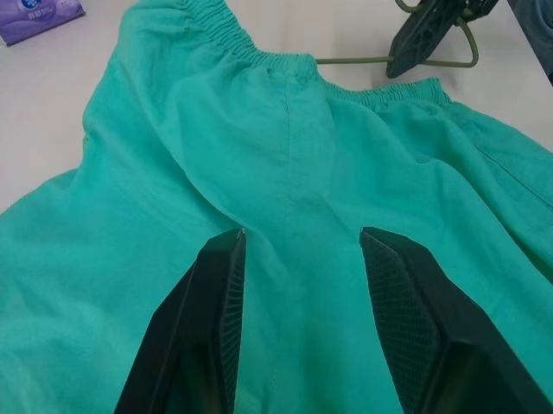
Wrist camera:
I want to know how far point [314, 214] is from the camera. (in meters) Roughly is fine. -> 0.22 m.
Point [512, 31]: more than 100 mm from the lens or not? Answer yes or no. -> Yes.
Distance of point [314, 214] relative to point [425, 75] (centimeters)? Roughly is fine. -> 19 cm.
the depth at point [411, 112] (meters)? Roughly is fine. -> 0.24 m.
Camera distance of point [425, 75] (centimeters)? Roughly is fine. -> 30 cm.
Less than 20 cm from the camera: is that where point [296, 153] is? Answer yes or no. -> No.
